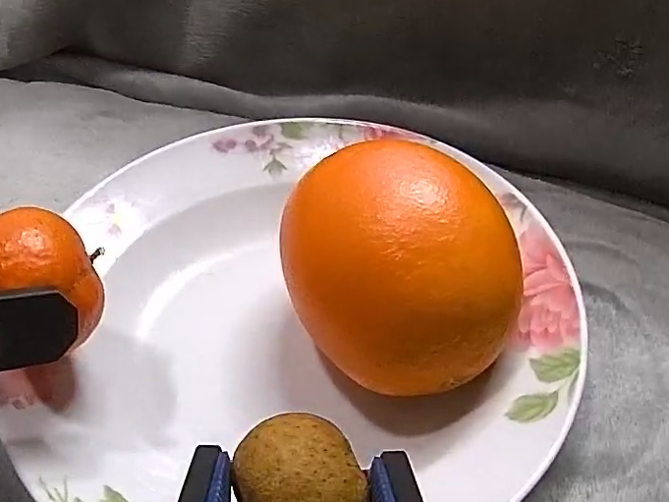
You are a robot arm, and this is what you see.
Can the hand, opened 1 inch, get around the big orange located at (395, 245)? Reply YES or NO. -> NO.
What's the camera depth reading for the flowered plate? -> 7.7 inches.
